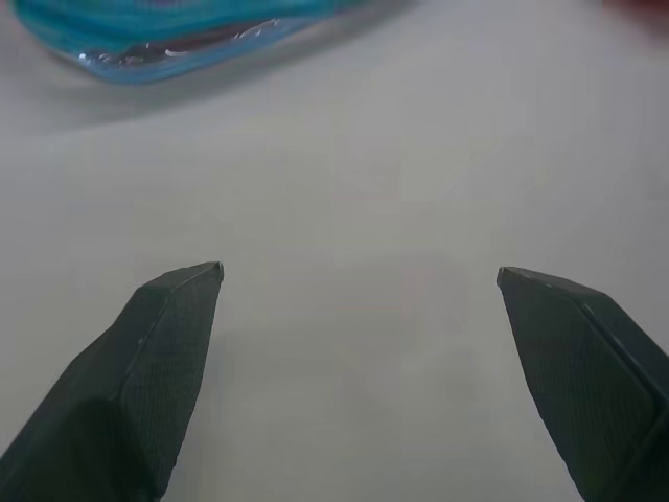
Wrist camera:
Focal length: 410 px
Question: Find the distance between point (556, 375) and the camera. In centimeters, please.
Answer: Estimated at 7.5 cm.

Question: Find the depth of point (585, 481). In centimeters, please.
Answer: Depth: 6.6 cm.

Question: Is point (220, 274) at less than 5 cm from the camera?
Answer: no

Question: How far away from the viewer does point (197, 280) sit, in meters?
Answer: Maybe 0.083 m.

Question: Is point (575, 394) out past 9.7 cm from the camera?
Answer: no

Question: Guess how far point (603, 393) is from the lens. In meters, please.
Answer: It's about 0.063 m away.

